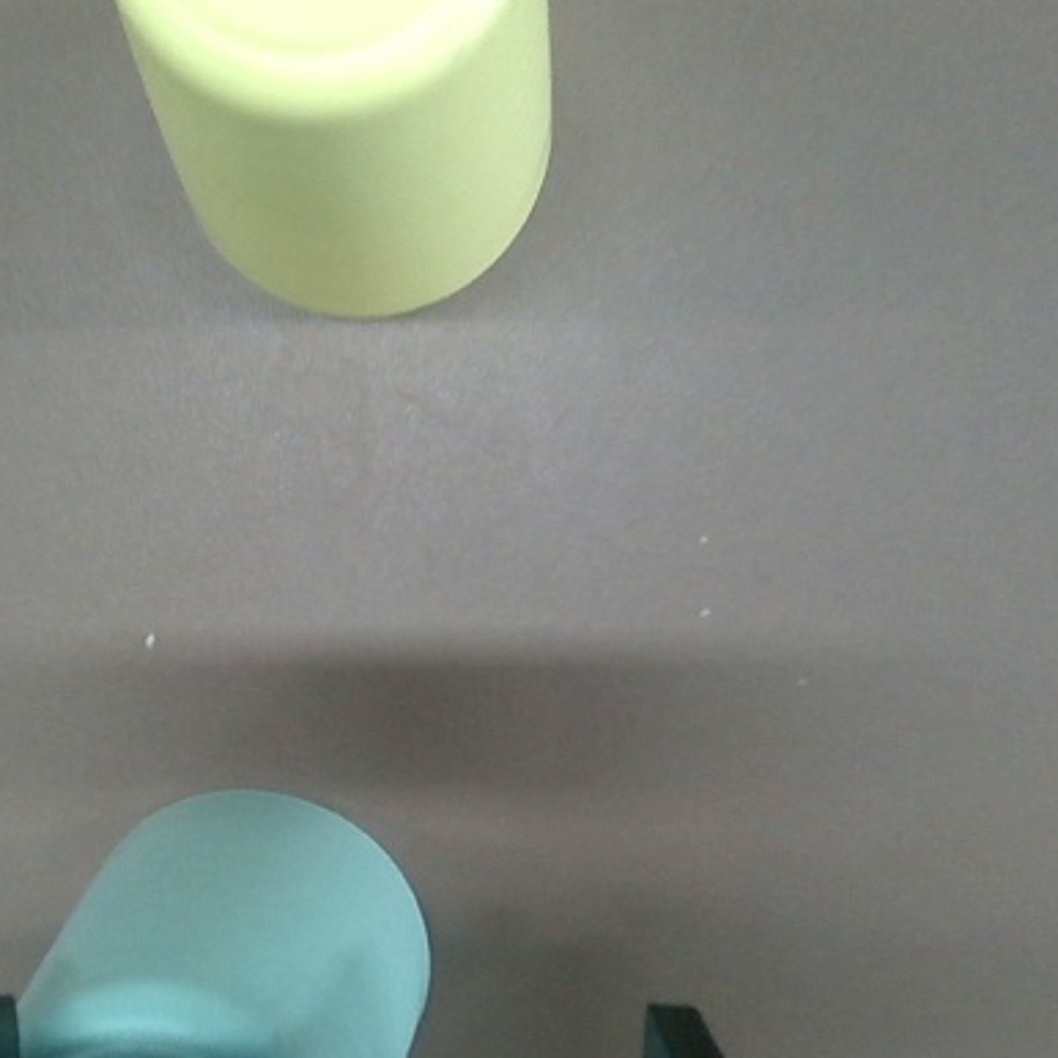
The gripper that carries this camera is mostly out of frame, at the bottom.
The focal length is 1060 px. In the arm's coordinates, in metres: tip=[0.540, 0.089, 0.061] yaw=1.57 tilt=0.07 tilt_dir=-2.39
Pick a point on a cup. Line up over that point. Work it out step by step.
Cup: at (231, 1040)
Where the gripper would land: (342, 1031)
Offset right in the picture ≈ -0.013 m
Offset up in the picture ≈ 0.007 m
Picture right, in the arm's axes = (cos(yaw), sin(yaw)) = (cos(1.57), sin(1.57)) = (0.001, 1.000)
Picture up, in the arm's axes = (-sin(yaw), cos(yaw)) = (-1.000, 0.001)
Move = offset right × picture right + offset up × picture up = -0.013 × (0.001, 1.000) + 0.007 × (-1.000, 0.001) = (-0.007, -0.013) m
Target = tip + move = (0.540, 0.089) + (-0.007, -0.013) = (0.533, 0.076) m
Distance to move = √((-0.007)² + (-0.013)²) = 0.015 m
Lined up before the move (within 0.02 m)? 0.015 < 0.02, so yes
